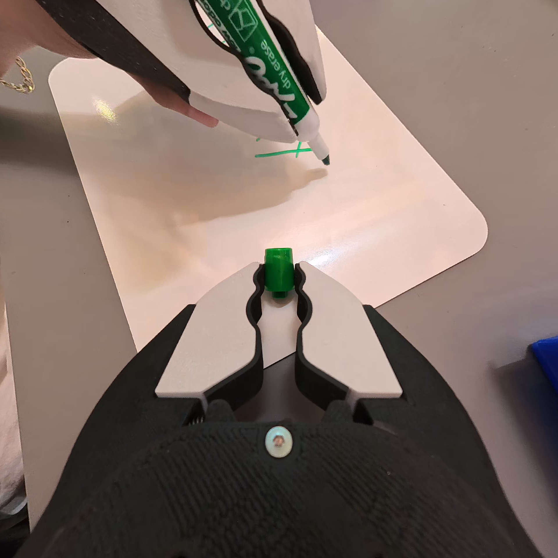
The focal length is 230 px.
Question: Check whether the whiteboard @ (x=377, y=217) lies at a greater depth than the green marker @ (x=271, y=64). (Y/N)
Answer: Y.

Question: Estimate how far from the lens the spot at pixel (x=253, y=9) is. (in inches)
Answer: Approx. 3.6 in.

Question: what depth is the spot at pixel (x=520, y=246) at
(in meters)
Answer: Approx. 0.144 m.

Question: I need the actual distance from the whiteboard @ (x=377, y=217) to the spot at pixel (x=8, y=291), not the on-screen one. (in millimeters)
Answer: Approx. 256 mm.

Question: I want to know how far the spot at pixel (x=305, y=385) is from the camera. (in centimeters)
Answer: Approx. 7.4 cm.

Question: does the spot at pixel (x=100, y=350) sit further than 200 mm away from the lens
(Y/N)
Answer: N.

